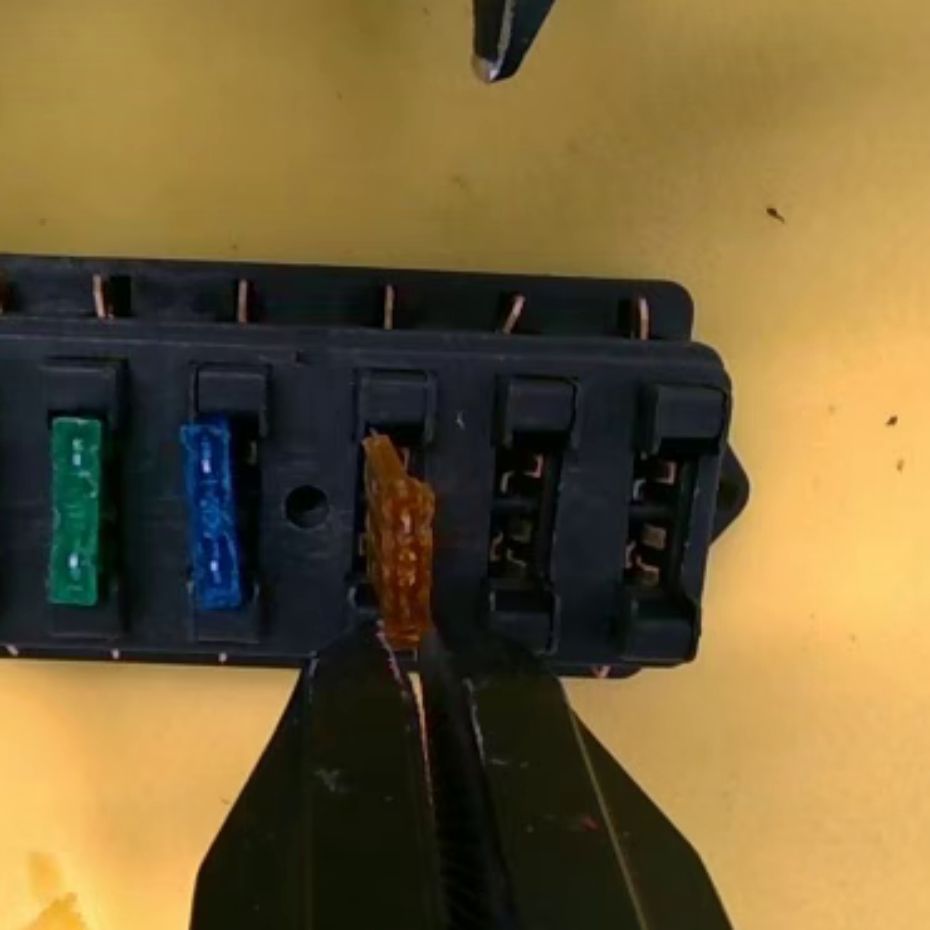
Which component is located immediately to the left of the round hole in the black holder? The blue fuse.
How long is the amber fuse at (400, 539) from one end to the other, in centimetres? Roughly is fine. Number only. 2
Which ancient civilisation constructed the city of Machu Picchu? The Inca civilisation constructed Machu Picchu in the fifteenth century.
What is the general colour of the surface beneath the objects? Yellow.
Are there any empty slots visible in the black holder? Yes, there are.
